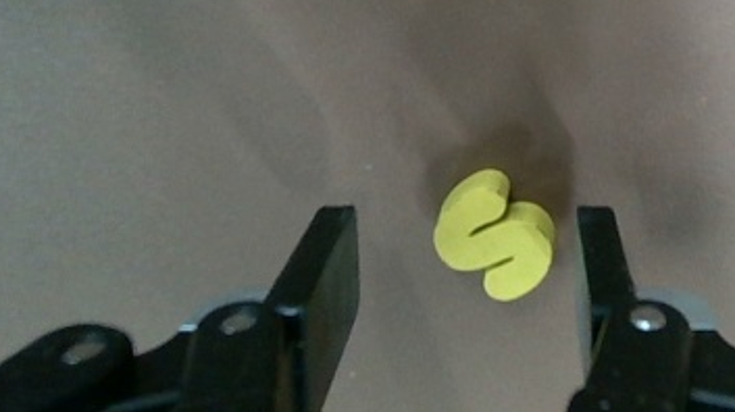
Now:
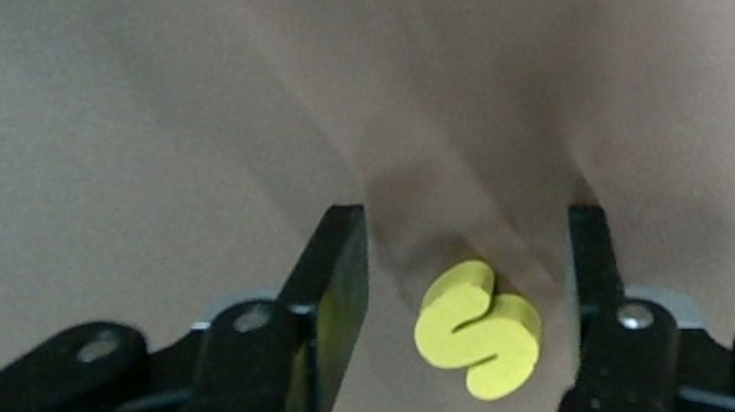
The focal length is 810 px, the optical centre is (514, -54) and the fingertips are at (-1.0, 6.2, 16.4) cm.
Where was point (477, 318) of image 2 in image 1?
[493, 222]
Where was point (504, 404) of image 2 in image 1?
[521, 305]
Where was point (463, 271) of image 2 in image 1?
[479, 178]
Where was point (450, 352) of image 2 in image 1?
[468, 255]
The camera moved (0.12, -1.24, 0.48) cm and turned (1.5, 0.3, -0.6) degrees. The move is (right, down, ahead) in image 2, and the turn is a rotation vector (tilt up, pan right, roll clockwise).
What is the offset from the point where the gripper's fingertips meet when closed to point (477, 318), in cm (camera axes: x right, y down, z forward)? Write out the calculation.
In image 1: (493, 222)
Lens distortion: small
Without the rotation = (493, 222) rotated by (-1.5, -0.3, 0.6) degrees = (486, 246)
Disparity in y = 246 − 318 = -72 px
Pixels from centre = 246 − (-54) = 300 px
Depth = (focal length × move down − pixels from centre × move ahead) / disparity = (810 × (-1.24) − 300 × 0.48) / (-72) = (-1004.4 − 144) / (-72) = -1148.4 / (-72) = 16.0 cm
Right of the camera = (x − centre x) × depth / focal length = (477 − 514) × 16.0 / 810 = -0.7 cm
Down from the camera = (y − centre y) × depth / focal length = (318 − (-54)) × 16.0 / 810 = 7.3 cm
From the fingertips = (right, down, depth) − fingertips = (-0.7, 7.3, 16.0) − (-1.0, 6.2, 16.4) = (0.3, 1.1, -0.4) cm
Would closing now pinch that exact spot? maybe
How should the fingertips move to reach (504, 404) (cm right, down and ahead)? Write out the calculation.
In image 1: (521, 305)
Lens distortion: small
Without the rotation = (521, 305) rotated by (-1.5, -0.3, 0.6) degrees = (513, 331)
Disparity in y = 331 − 404 = -73 px
Pixels from centre = 331 − (-54) = 385 px
Depth = (focal length × move down − pixels from centre × move ahead) / disparity = (810 × (-1.24) − 385 × 0.48) / (-73) = (-1004.4 − 184.8) / (-73) = -1189.2 / (-73) = 16.3 cm
Right of the camera = (x − centre x) × depth / focal length = (504 − 514) × 16.3 / 810 = -0.2 cm
Down from the camera = (y − centre y) × depth / focal length = (404 − (-54)) × 16.3 / 810 = 9.2 cm
From the fingertips = (right, down, depth) − fingertips = (-0.2, 9.2, 16.3) − (-1.0, 6.2, 16.4) = (0.8, 3.0, -0.1) cm
Would closing now pinch that exact spot? no
